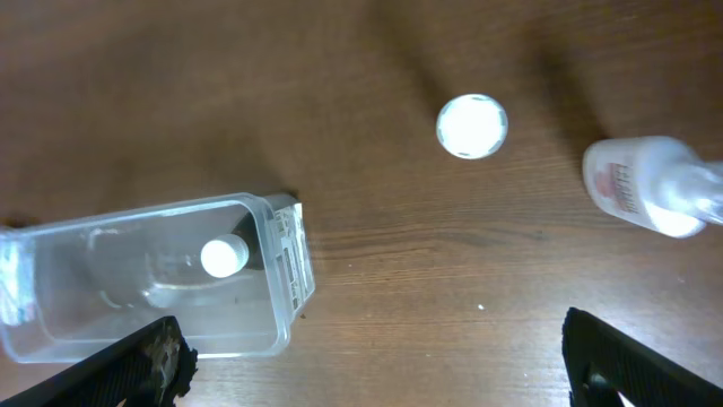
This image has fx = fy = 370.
- which way does the white cap at 224,252 need to move to get to the white bottle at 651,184? left or right?
- Right.
- To get to the white bottle, what vertical direction in the photo does the white cap at 224,252 need to move in?
- Up.
